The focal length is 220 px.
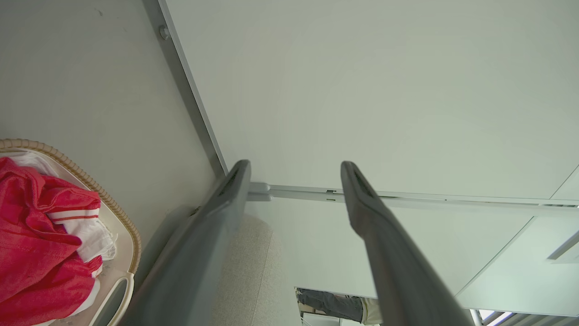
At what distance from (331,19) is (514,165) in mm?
749

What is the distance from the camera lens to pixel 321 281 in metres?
1.415

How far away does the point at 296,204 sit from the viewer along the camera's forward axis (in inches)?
38.71

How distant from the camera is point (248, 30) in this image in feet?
1.916

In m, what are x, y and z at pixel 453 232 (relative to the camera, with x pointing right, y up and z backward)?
(0.698, -0.295, -0.909)

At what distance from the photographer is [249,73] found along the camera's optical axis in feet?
2.142

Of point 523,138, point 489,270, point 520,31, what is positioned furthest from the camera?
point 489,270

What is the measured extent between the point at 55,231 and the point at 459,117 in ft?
3.014

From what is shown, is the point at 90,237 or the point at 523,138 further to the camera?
the point at 523,138

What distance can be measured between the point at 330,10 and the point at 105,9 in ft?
1.741

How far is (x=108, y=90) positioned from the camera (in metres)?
0.517

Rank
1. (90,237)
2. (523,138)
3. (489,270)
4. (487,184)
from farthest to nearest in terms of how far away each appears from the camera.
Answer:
(489,270)
(487,184)
(523,138)
(90,237)

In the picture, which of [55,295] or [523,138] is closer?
[55,295]

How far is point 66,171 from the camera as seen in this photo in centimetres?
30.2

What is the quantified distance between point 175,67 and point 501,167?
114.2cm

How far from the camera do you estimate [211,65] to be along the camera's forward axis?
25.65 inches

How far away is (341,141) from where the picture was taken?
75.4 cm

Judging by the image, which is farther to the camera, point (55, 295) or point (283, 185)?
point (283, 185)

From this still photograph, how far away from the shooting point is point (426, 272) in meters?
0.060

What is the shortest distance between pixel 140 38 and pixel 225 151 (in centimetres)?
42.2

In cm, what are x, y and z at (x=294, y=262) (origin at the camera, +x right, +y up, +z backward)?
(3.2, -59.1, -129.5)

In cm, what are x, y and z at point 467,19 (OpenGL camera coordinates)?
(40.5, 33.0, -49.3)

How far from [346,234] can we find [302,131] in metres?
0.603
